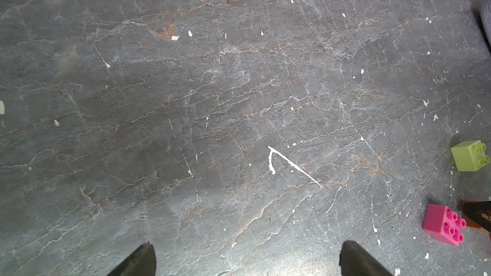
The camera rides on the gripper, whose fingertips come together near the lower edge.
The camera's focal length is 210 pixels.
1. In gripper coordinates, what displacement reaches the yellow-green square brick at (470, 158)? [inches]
11in to the right, 2in down, 7in forward
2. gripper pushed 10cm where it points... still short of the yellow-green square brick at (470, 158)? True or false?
true
